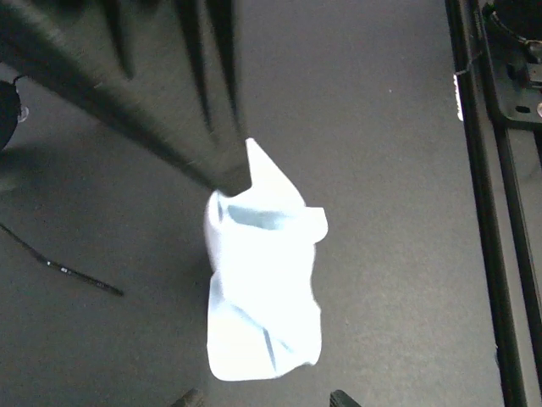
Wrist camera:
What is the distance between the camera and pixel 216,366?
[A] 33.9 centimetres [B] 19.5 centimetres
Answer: B
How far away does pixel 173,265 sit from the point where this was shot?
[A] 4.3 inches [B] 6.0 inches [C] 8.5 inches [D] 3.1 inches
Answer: C
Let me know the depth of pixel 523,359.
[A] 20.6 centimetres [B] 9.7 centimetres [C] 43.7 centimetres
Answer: A
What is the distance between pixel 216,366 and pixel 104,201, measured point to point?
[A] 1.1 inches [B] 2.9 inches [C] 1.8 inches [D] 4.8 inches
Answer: D
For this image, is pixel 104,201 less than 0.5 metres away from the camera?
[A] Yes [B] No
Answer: A
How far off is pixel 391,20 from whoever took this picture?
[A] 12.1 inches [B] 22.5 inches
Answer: A
